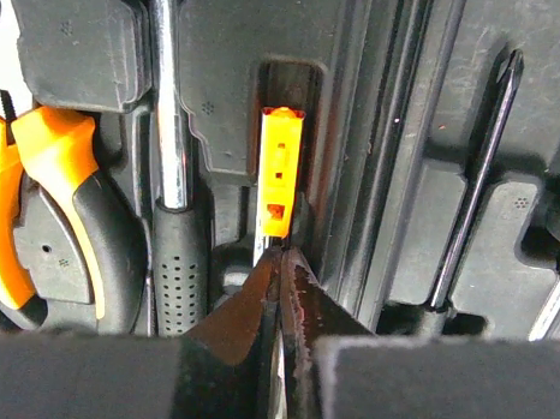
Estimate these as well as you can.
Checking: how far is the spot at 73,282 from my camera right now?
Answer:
approx. 6.7 inches
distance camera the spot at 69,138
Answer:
approx. 5.2 inches
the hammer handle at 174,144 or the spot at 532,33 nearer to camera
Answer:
the spot at 532,33
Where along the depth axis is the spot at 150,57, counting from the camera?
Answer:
approx. 4.8 inches
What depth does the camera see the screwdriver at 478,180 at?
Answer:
approx. 5.0 inches
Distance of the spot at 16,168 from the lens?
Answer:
approx. 5.8 inches
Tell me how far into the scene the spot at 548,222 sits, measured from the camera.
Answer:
approx. 5.2 inches
